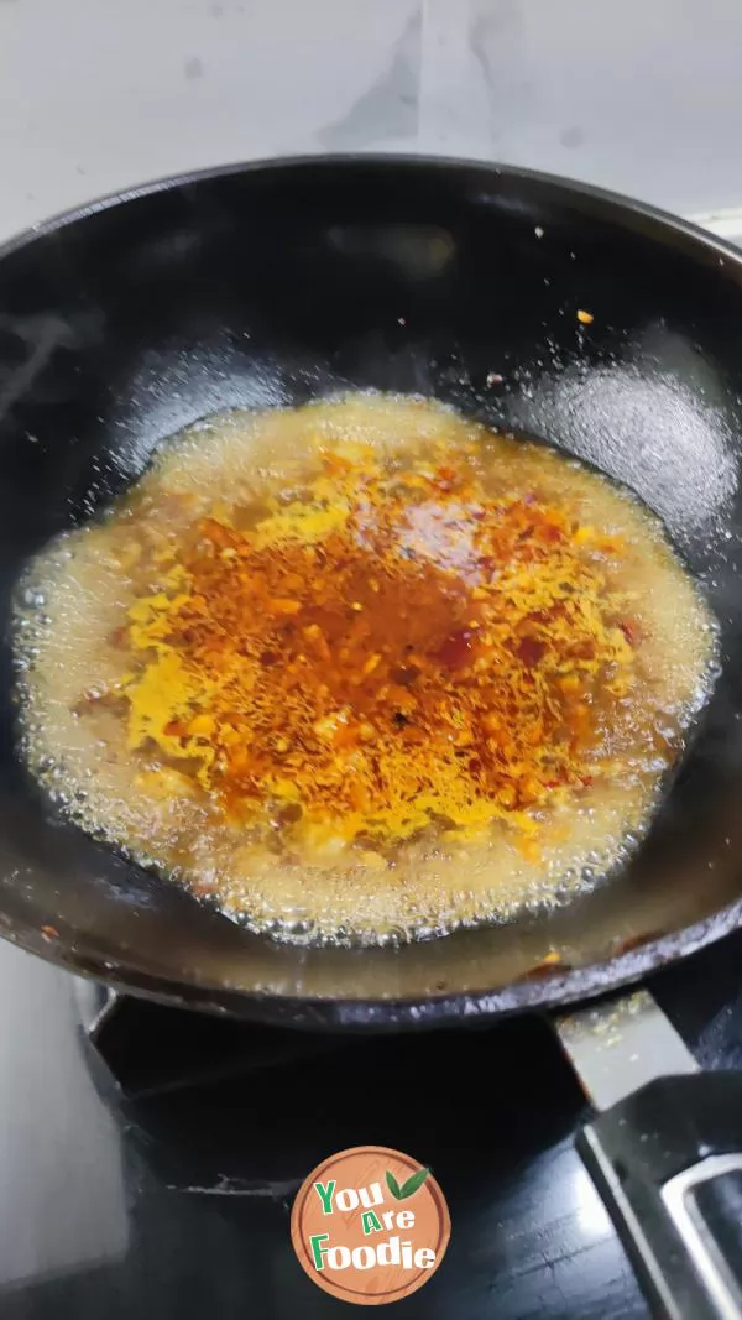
Do you know how wide the hot oil at [366, 669] is?
A) 0.383 metres B) 0.273 metres C) 0.195 metres

C

Give me the depth of the hot oil at [366, 669].
A) 0.398 metres B) 0.188 metres

A

